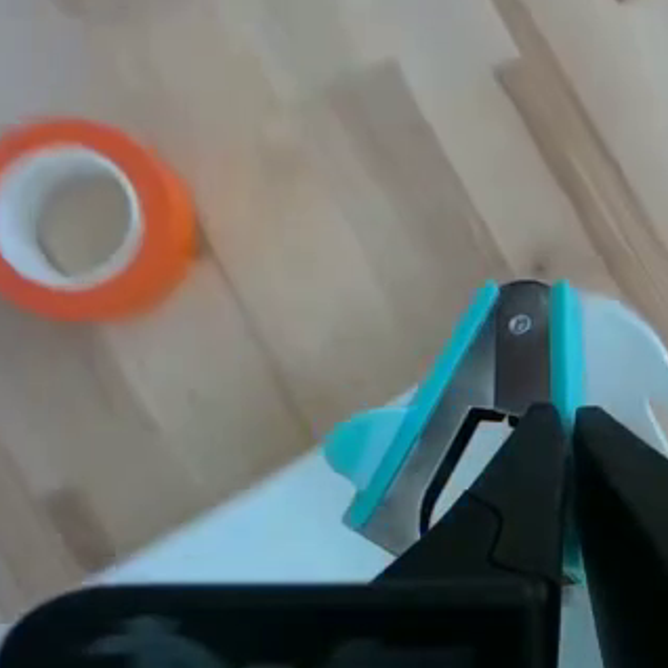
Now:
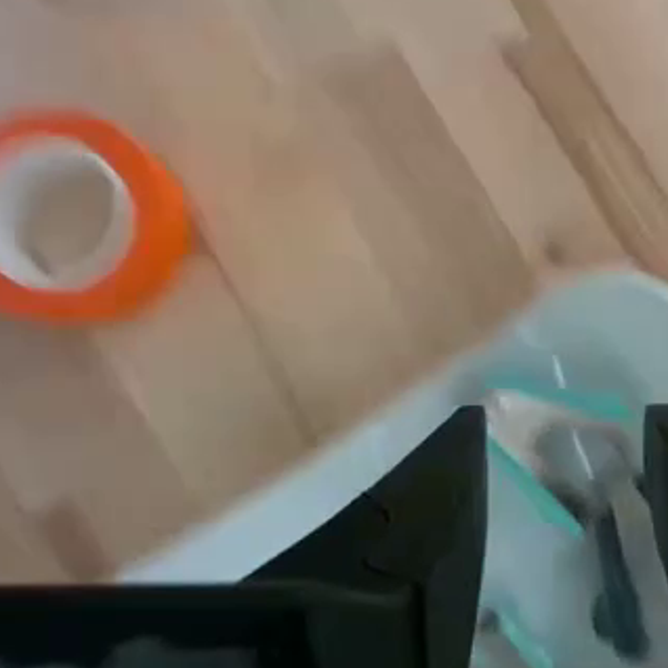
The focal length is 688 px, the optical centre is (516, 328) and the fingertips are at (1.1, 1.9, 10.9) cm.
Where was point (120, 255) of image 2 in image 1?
[129, 257]
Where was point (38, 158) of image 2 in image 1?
[56, 165]
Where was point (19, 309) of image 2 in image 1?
[35, 307]
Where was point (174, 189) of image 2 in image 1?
[183, 195]
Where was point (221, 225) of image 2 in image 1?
[224, 229]
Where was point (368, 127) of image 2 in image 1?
[367, 141]
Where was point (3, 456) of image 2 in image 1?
[13, 443]
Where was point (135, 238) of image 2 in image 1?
[143, 241]
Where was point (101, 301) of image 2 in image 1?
[112, 301]
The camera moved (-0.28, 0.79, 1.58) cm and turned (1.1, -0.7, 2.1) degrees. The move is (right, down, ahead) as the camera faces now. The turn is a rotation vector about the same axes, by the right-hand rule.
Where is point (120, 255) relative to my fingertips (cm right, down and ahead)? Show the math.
Same point in image 1: (129, 257)
Lens distortion: small
Corrected for the turn = (129, 257) rotated by (-1.1, 0.7, -2.1) degrees = (139, 285)
Shift in y = 285 - 255 = 30 px
Pixels from centre = 285 - 328 = -43 px
Depth = (focal length · move down - pixels from centre · move ahead) / shift = (688 · 0.79 - (-43) · 1.58) / 30 = (543.52 - (-67.94)) / 30 = 611.46 / 30 = 20.4 cm
Right of the camera ≈ -11.9 cm
Down from the camera ≈ -2.2 cm
From the fingertips = (right, down, depth) - fingertips = (-11.9, -2.2, 20.4) - (1.1, 1.9, 10.9) = (-13.0, -4.1, 9.5) cm
Between the fingers? no
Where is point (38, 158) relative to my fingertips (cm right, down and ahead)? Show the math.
Same point in image 1: (56, 165)
Lens distortion: small
Corrected for the turn = (56, 165) rotated by (-1.1, 0.7, -2.1) degrees = (65, 197)
Shift in y = 197 - 158 = 39 px
Pixels from centre = 197 - 328 = -131 px
Depth = (focal length · move down - pixels from centre · move ahead) / shift = (688 · 0.79 - (-131) · 1.58) / 39 = (543.52 - (-206.98)) / 39 = 750.5 / 39 = 19.2 cm
Right of the camera ≈ -13.5 cm
Down from the camera ≈ -4.8 cm
From the fingertips = (right, down, depth) - fingertips = (-13.5, -4.8, 19.2) - (1.1, 1.9, 10.9) = (-14.6, -6.7, 8.3) cm
Between the fingers? no
